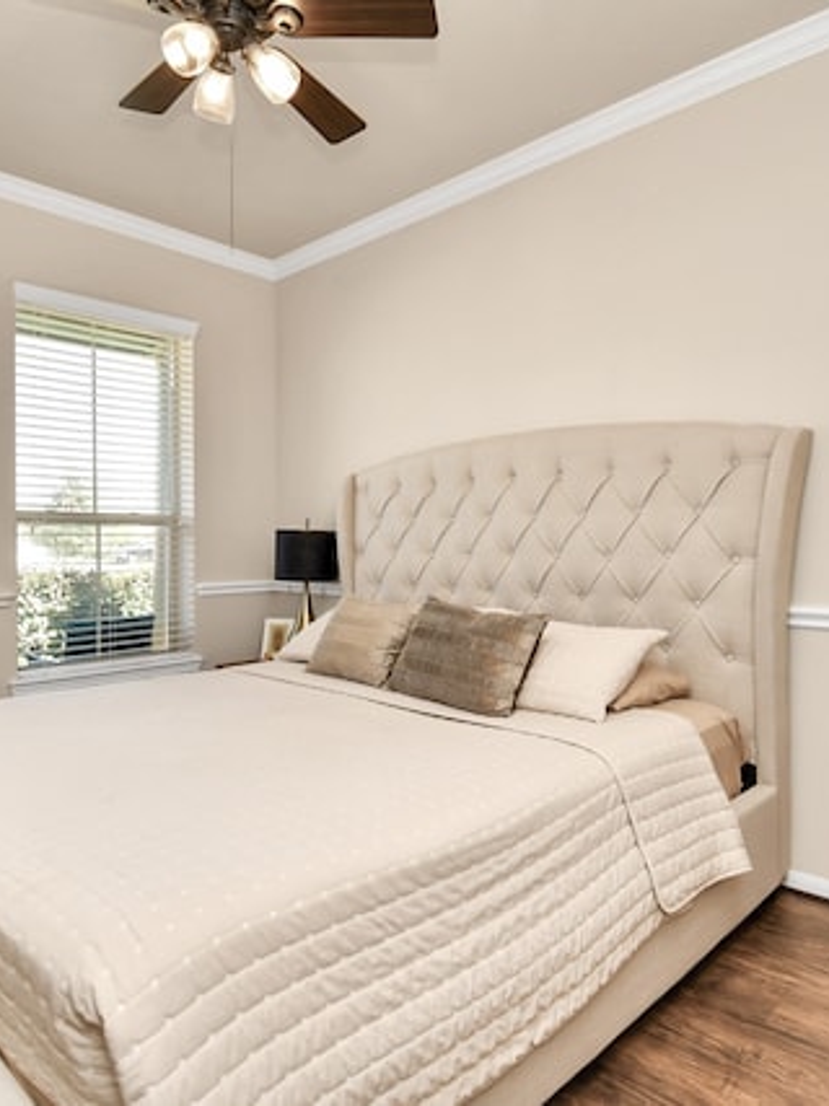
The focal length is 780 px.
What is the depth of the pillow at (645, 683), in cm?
251.3
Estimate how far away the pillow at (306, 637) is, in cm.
341.4
